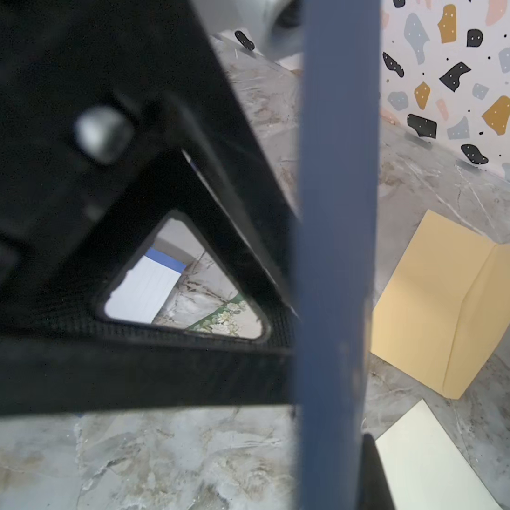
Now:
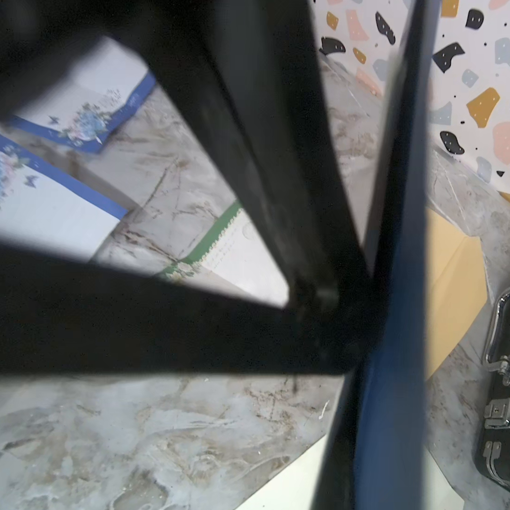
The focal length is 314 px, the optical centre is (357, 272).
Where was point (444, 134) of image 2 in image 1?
[465, 147]
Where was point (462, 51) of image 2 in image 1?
[468, 69]
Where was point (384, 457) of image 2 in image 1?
moved
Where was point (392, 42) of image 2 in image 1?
[401, 74]
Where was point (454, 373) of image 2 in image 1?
[493, 385]
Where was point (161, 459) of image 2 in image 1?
[222, 475]
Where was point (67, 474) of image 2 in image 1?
[151, 487]
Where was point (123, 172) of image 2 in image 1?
[183, 233]
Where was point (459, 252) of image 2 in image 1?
[489, 262]
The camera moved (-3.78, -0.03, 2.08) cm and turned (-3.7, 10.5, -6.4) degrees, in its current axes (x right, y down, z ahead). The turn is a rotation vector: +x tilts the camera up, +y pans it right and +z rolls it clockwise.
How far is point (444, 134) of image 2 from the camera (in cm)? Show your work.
In image 1: (465, 147)
Lens distortion: small, but non-square pixels can throw off triangulation
Estimated depth ~ 52.2 cm
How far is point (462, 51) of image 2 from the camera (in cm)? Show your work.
In image 1: (468, 69)
Lens distortion: small, but non-square pixels can throw off triangulation
Estimated depth ~ 42.7 cm
